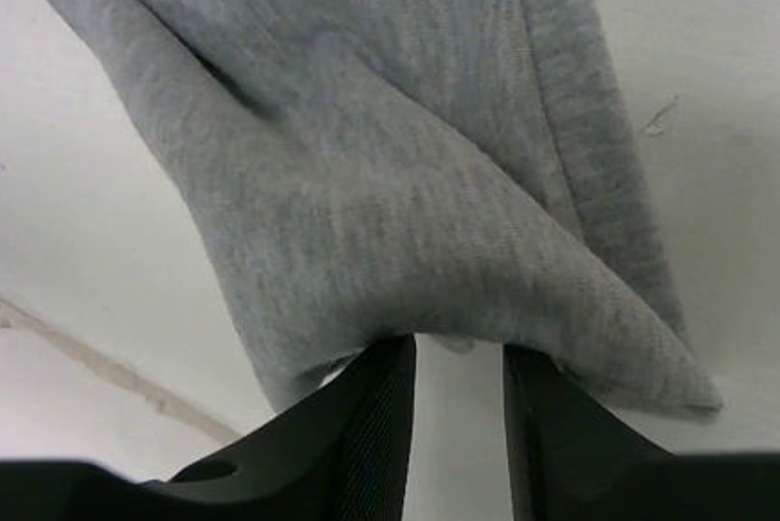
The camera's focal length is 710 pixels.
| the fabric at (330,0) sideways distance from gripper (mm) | 25 left |
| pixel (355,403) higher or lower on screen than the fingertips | lower |
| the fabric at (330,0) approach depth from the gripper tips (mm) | 49 |
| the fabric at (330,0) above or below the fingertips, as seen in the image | above |
